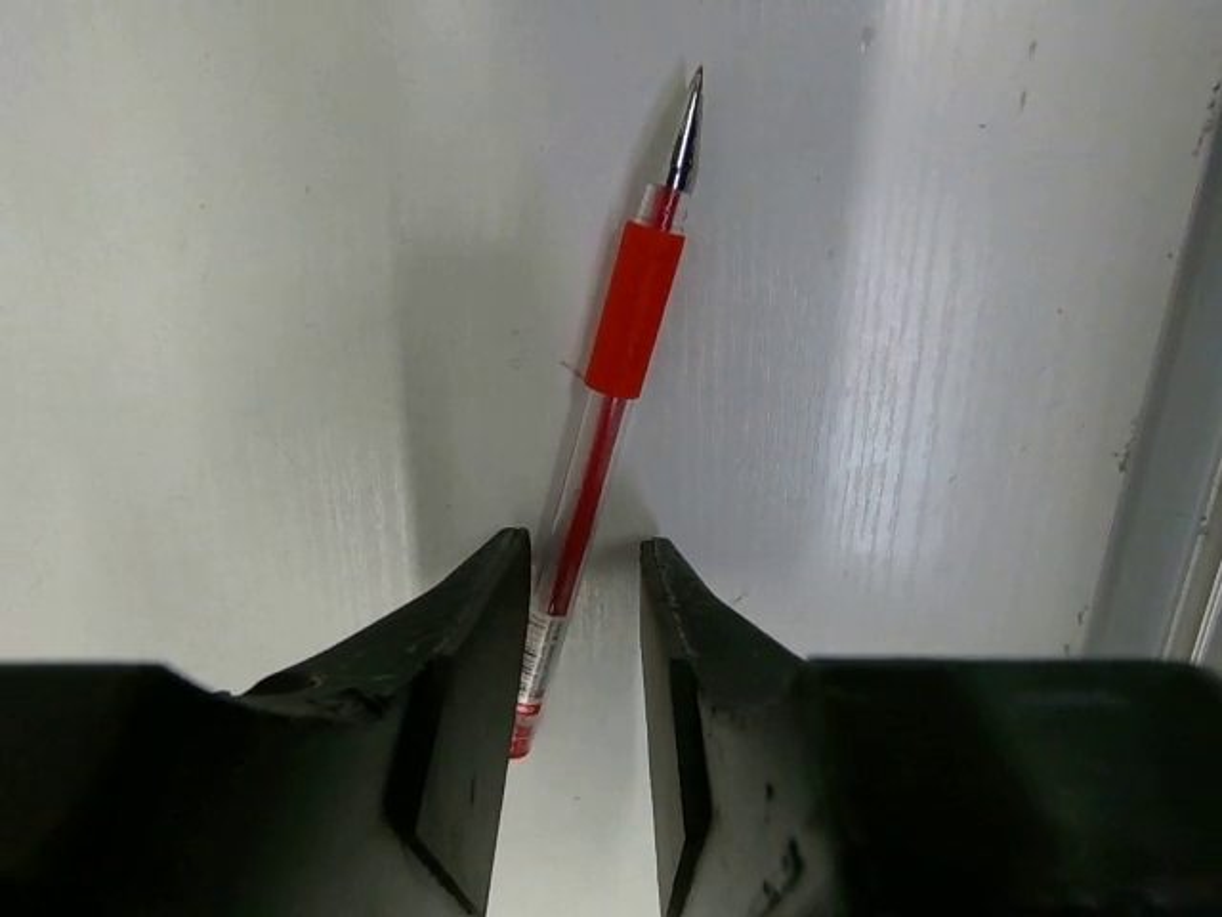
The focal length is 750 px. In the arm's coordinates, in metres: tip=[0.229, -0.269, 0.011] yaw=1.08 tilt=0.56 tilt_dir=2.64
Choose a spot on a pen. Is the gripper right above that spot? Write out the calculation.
Pen: at (652, 243)
Going straight down, the gripper lands at: (580, 547)
Gap right in the picture ≈ 0.013 m
Gap up in the picture ≈ 0.059 m
Picture right, in the arm's axes = (cos(yaw), sin(yaw)) = (cos(1.08), sin(1.08)) = (0.471, 0.882)
Picture up, in the arm's axes = (-sin(yaw), cos(yaw)) = (-0.882, 0.471)
Move = gap right · picture right + gap up · picture up = 0.013 · (0.471, 0.882) + 0.059 · (-0.882, 0.471) = (-0.046, 0.039) m
New position = tip + move = (0.229, -0.269) + (-0.046, 0.039) = (0.183, -0.230) m
Length of the move = √((-0.046)² + 0.039²) = 0.060 m
Lined up (within 0.02 m)? 0.060 ≥ 0.02, so no
